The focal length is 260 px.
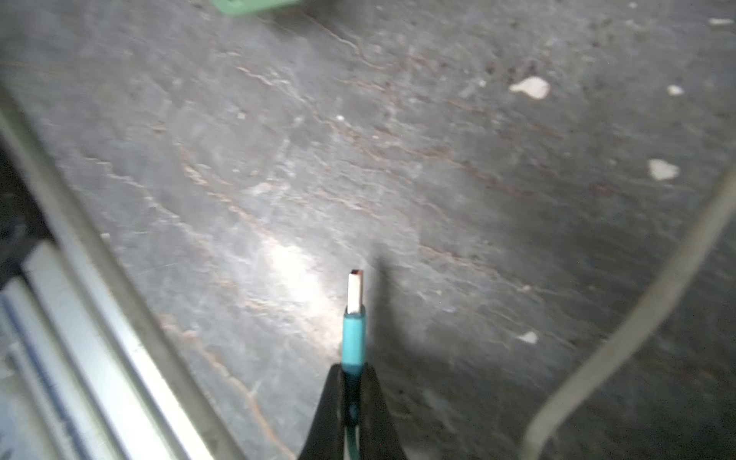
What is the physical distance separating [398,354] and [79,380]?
0.18 m

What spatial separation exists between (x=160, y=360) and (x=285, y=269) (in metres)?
0.08

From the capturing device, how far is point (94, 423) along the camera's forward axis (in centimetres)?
13.7

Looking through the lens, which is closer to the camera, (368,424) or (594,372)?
(368,424)

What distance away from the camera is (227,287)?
125 mm

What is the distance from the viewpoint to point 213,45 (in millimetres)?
137

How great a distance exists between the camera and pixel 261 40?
0.13 meters

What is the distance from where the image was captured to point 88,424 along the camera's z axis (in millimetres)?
137

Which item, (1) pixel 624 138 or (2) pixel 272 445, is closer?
(1) pixel 624 138

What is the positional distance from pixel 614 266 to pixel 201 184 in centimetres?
17.9

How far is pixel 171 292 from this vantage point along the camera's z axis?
0.13 m

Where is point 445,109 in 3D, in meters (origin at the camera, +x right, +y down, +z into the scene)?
(0.038, -0.047, 0.108)

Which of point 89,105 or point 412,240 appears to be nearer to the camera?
point 412,240

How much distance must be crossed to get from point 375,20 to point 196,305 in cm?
15.3

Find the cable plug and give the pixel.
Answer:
[354, 318]

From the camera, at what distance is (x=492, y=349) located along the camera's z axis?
0.10 m

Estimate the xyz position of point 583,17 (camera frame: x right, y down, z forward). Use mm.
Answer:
(89, -77, 99)

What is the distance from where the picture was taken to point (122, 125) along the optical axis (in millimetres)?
148
